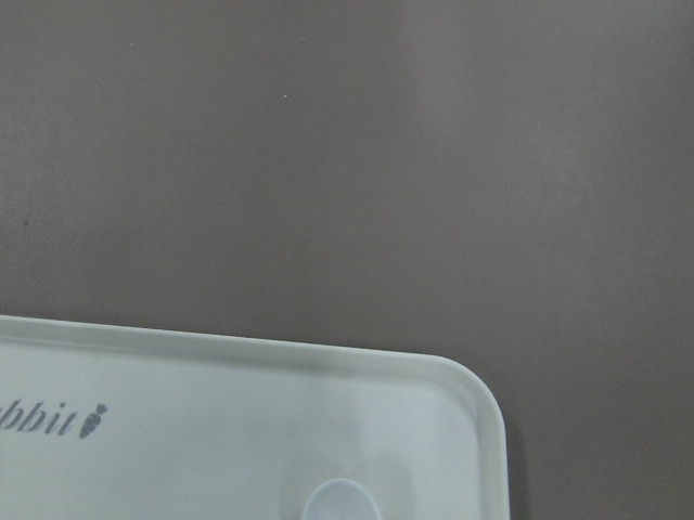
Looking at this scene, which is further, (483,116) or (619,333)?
(483,116)

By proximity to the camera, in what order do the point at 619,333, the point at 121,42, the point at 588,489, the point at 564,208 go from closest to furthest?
the point at 588,489 → the point at 619,333 → the point at 564,208 → the point at 121,42

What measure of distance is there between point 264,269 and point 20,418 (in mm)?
136

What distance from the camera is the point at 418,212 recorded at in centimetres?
29.5

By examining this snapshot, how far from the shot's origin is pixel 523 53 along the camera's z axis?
357mm

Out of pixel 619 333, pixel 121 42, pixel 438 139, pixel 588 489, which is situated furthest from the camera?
pixel 121 42

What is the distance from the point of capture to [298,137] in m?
0.320

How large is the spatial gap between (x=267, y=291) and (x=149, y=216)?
0.086 m

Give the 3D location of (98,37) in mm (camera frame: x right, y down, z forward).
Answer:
(-179, -162, 360)

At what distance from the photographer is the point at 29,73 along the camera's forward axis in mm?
343

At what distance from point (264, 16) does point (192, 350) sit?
256 millimetres

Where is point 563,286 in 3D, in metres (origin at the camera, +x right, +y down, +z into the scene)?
(0.117, 0.013, 0.275)

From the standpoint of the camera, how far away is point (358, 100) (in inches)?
13.18

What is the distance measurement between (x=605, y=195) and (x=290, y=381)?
0.705 ft

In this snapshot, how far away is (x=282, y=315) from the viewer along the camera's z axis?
0.870 ft

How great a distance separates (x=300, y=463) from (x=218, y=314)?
87mm

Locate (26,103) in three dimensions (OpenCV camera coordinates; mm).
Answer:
(-212, -105, 331)

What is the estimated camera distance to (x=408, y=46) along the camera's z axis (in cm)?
35.9

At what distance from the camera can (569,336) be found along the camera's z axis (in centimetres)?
26.2

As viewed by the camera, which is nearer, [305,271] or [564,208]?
[305,271]

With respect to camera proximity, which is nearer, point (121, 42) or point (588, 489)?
point (588, 489)

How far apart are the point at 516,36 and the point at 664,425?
10.78 inches

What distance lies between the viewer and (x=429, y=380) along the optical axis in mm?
247
